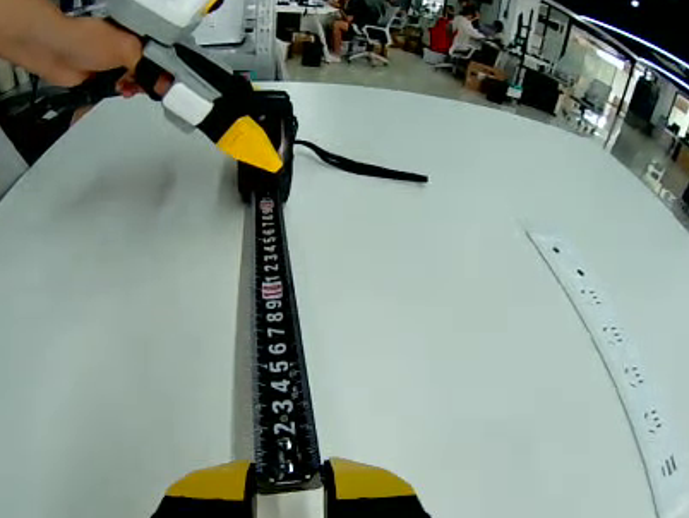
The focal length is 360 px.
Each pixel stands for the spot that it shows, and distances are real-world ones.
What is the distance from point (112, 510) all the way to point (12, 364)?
12.1 cm

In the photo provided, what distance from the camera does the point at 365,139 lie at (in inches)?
17.06

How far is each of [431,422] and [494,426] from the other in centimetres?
4.1

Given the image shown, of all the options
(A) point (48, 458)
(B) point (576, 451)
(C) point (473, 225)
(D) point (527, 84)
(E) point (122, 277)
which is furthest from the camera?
(D) point (527, 84)

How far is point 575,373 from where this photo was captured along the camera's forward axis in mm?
215

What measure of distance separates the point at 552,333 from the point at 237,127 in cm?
27.2

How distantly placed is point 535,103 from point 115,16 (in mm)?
5206

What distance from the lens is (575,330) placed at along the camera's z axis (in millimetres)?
247

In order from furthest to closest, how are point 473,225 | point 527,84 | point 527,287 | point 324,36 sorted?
point 527,84, point 324,36, point 473,225, point 527,287

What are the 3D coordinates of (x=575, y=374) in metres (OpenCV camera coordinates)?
(0.170, 0.078, 0.215)

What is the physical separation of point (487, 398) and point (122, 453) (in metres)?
0.204

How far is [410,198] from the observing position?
0.342 m

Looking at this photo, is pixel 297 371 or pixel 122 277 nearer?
pixel 297 371

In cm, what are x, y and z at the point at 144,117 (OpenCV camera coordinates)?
(-28.3, -21.5, 44.4)

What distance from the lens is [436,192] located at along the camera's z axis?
0.358m

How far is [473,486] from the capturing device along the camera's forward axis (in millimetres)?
152

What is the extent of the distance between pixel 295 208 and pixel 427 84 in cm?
405.3

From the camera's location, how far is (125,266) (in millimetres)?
225

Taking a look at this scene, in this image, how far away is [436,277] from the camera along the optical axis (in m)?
0.264

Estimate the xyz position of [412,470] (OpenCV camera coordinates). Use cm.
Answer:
(3.7, 10.4, 15.6)

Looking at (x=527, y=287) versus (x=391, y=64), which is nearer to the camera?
(x=527, y=287)

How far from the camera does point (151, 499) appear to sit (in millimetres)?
122

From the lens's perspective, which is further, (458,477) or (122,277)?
(122,277)
